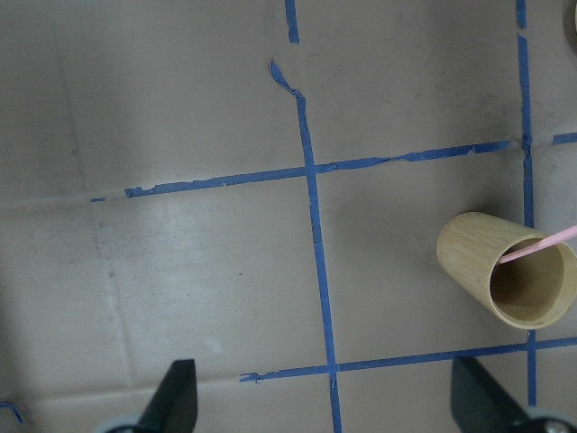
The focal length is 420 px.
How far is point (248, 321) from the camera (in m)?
0.49
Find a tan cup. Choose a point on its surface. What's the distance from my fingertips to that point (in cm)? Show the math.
Where the fingertips would meet: pixel (322, 370), depth ≈ 16.0 cm
Tan cup: pixel (529, 290), depth ≈ 39.8 cm
Ahead = object depth − fingertip depth = 39.8 − 16.0 = 23.8 cm
Right of the fingertips ≈ 21.5 cm
Down from the fingertips ≈ 1.4 cm
Distance = √(ahead² + right² + down²) = √(23.8² + 21.5² + 1.4²) = 32.1 cm
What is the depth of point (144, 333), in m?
0.50
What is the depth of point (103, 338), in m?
0.50
